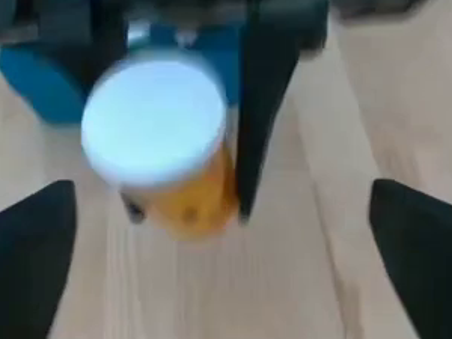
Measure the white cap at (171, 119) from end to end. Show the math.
Physical size ≈ 4.4 cm
Endpoints: (83, 119), (225, 119)
Size in the image = 225 - 83 = 142 px
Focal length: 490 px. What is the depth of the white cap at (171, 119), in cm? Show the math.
Depth = focal length · physical size / size in the image = 490 · 4.4 / 142 = 15.2 cm
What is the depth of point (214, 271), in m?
0.30
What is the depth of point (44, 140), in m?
0.37
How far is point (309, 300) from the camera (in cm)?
28.7
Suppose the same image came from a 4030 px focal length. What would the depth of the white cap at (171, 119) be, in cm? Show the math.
Depth = focal length · physical size / size in the image = 4030 · 4.4 / 142 = 124.9 cm
